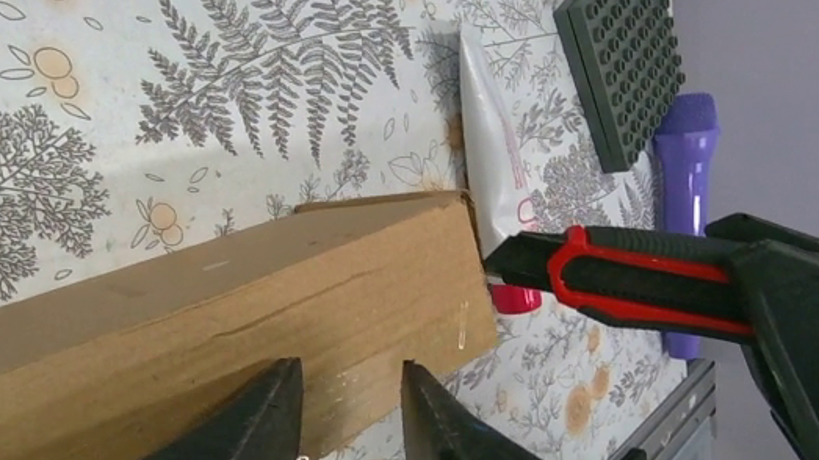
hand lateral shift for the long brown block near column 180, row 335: left: 3.6 cm
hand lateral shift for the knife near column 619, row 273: right: 8.4 cm
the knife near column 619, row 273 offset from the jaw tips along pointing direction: 4.9 cm
